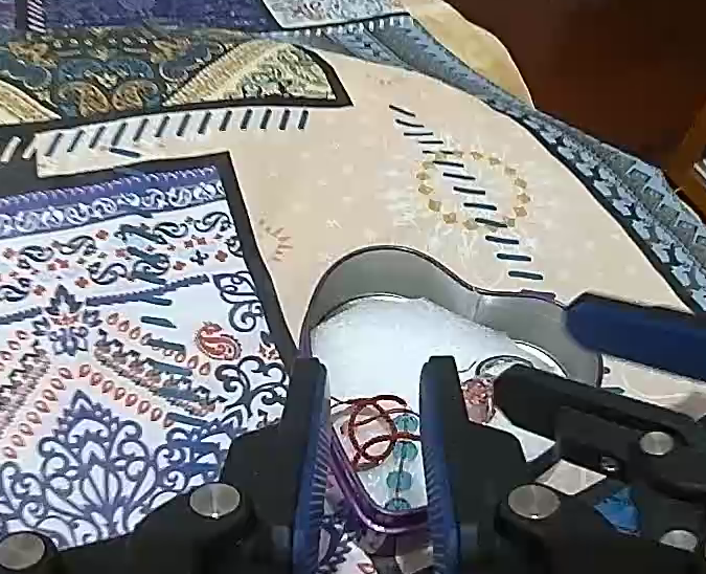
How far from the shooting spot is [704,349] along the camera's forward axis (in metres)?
0.149

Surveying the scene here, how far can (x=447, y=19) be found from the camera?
0.563 meters

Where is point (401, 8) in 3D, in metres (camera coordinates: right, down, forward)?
(0.043, -0.255, 0.552)

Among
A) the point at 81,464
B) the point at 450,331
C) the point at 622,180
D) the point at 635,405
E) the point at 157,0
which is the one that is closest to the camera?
the point at 635,405

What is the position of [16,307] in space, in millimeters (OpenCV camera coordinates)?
(-128, 10, 221)

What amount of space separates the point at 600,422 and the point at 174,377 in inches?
5.83

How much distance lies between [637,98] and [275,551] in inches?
68.51

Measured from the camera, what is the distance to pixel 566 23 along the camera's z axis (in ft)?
5.604

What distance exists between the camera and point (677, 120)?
1525mm

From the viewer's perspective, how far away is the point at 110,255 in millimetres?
242

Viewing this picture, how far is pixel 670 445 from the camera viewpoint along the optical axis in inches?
4.74

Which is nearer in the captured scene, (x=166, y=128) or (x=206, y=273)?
(x=206, y=273)

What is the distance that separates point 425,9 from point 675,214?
348 mm

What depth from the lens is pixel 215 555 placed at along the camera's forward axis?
0.077 m

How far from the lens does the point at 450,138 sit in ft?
1.046

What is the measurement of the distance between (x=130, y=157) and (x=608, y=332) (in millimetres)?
205

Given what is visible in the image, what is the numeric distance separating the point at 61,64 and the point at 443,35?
1.198 feet

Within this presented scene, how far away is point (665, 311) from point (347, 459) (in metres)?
0.099

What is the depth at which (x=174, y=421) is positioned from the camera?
21.5 centimetres

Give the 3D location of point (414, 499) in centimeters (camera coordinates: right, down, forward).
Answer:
(1.7, 6.0, 17.5)

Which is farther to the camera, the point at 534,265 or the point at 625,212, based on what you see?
the point at 625,212

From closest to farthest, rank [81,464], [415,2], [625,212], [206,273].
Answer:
1. [81,464]
2. [206,273]
3. [625,212]
4. [415,2]

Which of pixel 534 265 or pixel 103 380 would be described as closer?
pixel 103 380
